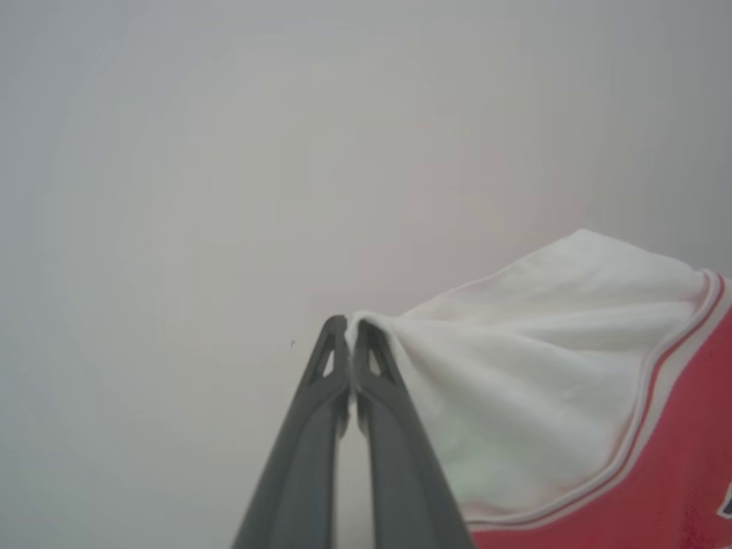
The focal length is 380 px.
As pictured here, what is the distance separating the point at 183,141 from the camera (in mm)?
308

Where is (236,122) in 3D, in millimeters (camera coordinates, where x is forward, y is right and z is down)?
(315, -112, -131)

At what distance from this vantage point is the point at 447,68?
332 mm

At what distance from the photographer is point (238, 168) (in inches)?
12.37

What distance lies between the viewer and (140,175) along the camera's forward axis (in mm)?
304

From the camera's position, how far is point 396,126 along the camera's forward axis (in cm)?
32.9

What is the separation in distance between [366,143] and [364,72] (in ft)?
0.210

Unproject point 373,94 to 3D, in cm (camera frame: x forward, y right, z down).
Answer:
(32.7, 0.6, -16.0)

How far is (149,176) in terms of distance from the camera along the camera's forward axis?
11.99 inches

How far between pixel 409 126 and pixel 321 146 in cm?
8.0

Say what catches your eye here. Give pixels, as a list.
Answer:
- white sleeve (541, 357)

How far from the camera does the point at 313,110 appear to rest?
12.65 inches

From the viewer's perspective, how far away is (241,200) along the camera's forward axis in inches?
12.43
